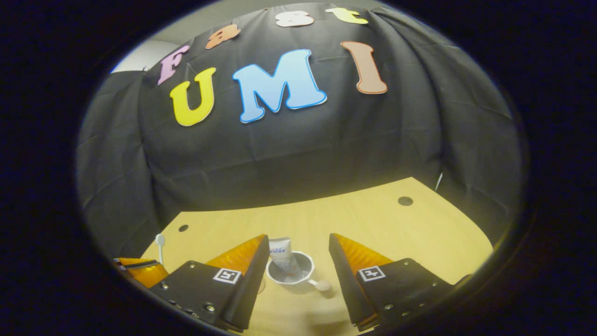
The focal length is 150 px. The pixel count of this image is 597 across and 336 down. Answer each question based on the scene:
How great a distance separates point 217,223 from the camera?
429mm

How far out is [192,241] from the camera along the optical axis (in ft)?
1.070

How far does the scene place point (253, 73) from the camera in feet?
1.453

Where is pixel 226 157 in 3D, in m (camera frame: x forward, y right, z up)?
(0.561, -0.298, 0.065)

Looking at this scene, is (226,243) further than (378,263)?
Yes

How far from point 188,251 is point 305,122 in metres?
0.613

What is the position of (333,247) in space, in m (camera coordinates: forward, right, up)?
(0.125, 0.034, -0.084)

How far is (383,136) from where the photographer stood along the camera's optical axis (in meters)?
0.515

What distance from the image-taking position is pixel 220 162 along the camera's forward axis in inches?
22.38

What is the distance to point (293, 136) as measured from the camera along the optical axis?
0.521 metres

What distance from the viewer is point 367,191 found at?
19.28 inches

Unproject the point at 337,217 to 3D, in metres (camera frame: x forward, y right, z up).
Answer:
(0.393, 0.108, -0.147)

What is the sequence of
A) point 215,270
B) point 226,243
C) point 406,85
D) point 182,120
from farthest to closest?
point 182,120 → point 406,85 → point 226,243 → point 215,270

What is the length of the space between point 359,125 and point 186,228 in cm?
78.0

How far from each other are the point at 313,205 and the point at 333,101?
16.42 inches

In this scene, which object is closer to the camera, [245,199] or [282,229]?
[282,229]

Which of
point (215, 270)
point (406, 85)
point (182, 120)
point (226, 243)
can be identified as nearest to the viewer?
point (215, 270)

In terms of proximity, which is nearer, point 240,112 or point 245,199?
point 240,112

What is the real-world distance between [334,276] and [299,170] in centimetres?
42.8

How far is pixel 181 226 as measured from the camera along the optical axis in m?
0.407

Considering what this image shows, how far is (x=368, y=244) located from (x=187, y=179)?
0.805 meters

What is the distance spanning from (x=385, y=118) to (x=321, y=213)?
1.561ft

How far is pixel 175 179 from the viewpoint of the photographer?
0.593 m
